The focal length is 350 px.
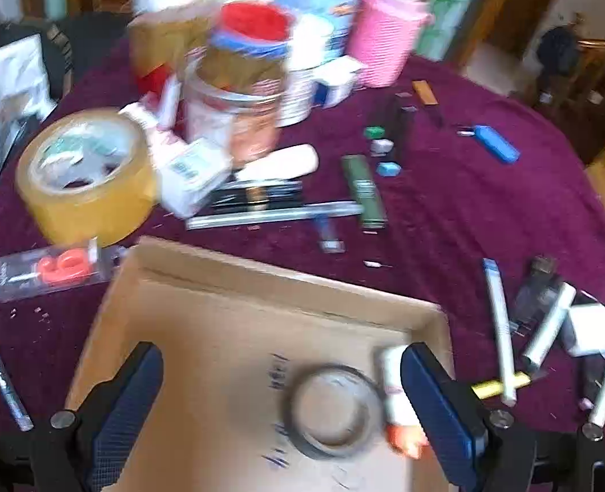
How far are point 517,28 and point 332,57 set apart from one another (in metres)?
5.06

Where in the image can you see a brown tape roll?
(87, 176)

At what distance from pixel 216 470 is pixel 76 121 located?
0.27 metres

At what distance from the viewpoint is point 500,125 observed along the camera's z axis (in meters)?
0.52

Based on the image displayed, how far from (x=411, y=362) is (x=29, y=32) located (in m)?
1.32

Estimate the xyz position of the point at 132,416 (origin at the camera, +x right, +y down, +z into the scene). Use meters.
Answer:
(-0.046, 0.047, 0.080)

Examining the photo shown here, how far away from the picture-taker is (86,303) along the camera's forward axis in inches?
7.92

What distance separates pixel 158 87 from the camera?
26.5 cm

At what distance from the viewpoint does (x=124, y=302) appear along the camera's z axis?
192 millimetres

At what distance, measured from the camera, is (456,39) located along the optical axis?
3.577ft

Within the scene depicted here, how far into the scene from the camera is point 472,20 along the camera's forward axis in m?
0.99

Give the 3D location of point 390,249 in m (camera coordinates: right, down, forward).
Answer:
(0.074, 0.003, 0.289)

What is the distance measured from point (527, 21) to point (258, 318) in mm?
5395

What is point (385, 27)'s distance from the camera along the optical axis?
371mm

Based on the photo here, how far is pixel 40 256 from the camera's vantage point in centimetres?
19.8

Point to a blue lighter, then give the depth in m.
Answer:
[492,144], 0.441 m

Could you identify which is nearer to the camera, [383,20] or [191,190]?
[191,190]

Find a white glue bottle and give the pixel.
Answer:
[399, 402]

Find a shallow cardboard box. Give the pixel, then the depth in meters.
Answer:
(285, 277), 0.207 meters

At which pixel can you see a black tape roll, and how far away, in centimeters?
[330, 410], 19.9 centimeters

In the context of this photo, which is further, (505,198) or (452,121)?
(452,121)

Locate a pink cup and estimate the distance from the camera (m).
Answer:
(384, 37), 0.383 m

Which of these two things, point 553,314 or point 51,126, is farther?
point 553,314
